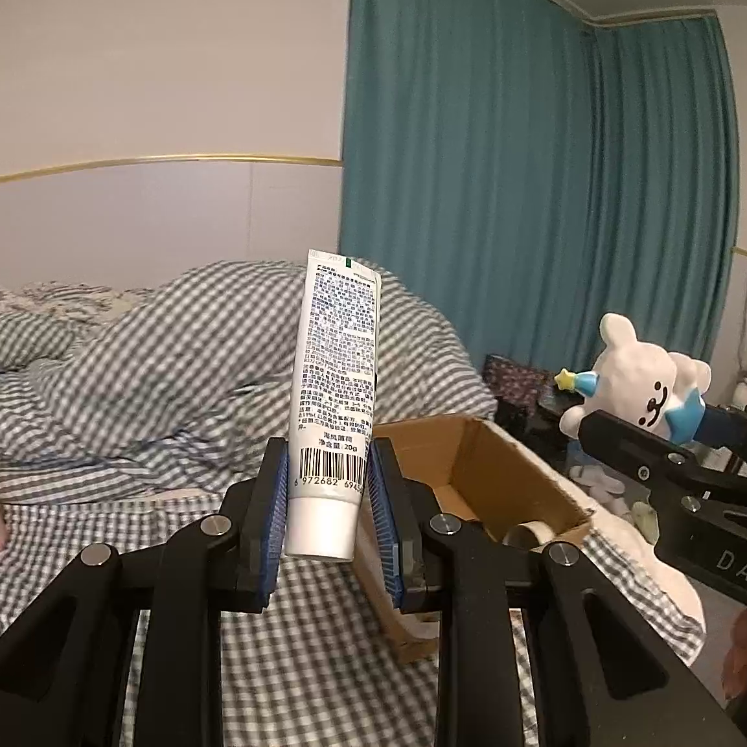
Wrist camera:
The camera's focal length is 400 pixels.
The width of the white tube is 26 mm.
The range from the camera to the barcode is 115 mm.
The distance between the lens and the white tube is 136 mm.
